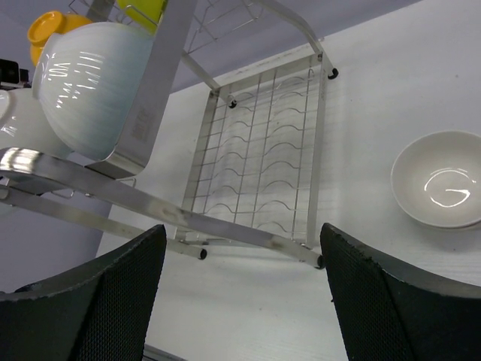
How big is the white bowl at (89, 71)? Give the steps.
Actual size ≈ 9.3 cm
Edges: (63, 141), (107, 22)
Size in pixels = √((107 - 63)² + (141 - 22)²) = 127 px
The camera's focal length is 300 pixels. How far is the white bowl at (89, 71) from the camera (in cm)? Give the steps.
Depth = focal length · actual size / size in pixels = 300 · 9.3 / 127 = 22.0 cm
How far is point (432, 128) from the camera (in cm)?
45.2
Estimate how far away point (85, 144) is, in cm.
21.7
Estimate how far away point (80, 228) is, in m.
0.868
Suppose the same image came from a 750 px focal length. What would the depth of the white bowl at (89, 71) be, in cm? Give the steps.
Depth = focal length · actual size / size in pixels = 750 · 9.3 / 127 = 54.9 cm
